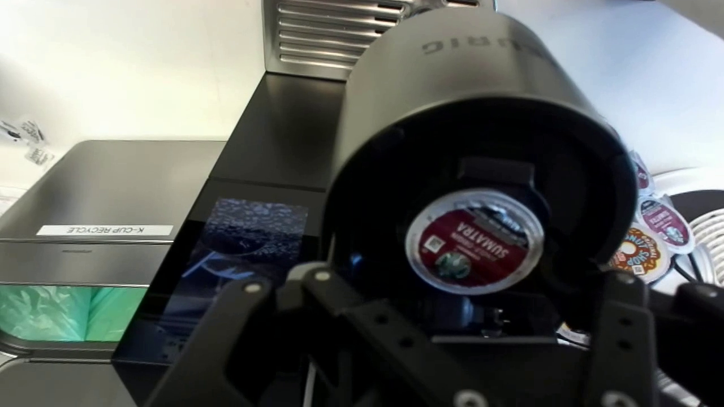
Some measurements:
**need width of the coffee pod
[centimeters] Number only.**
5.0

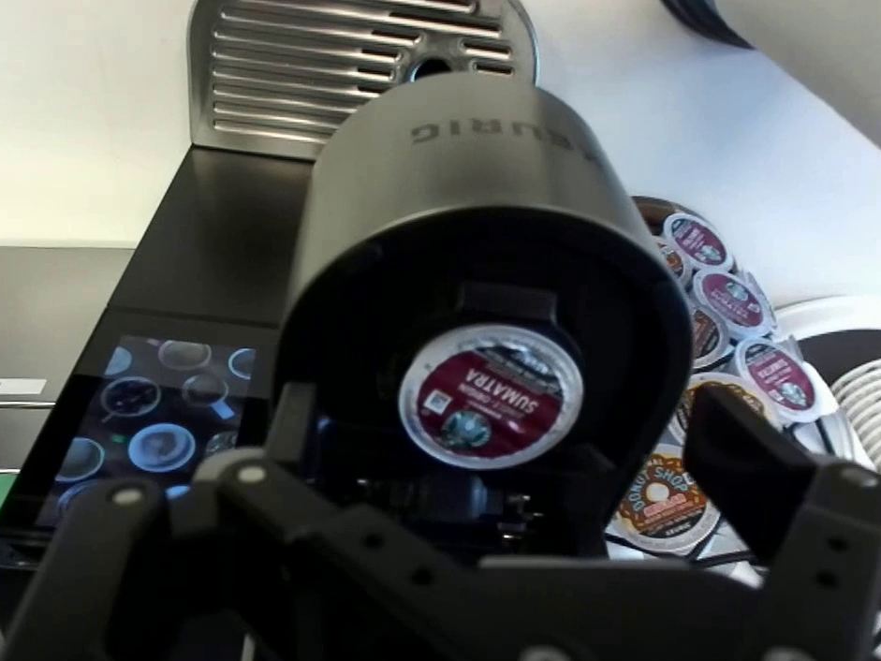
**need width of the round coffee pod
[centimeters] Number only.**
5.1

